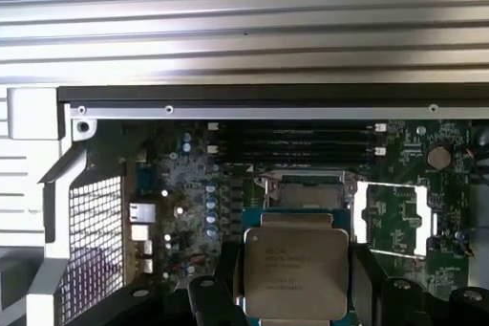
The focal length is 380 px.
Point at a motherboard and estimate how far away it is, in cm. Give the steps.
Location: (397, 174)
Endpoints: (129, 201), (468, 210)
Apparent size = sqrt((468 - 129)**2 + (210 - 201)**2) = 339 px
Actual size ~ 30.6 cm
Distance = focal length * actual size / apparent size = 380 * 30.6 / 339 = 34.3 cm
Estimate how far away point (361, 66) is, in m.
0.363
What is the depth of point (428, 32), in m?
0.356
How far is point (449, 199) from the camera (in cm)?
34.1
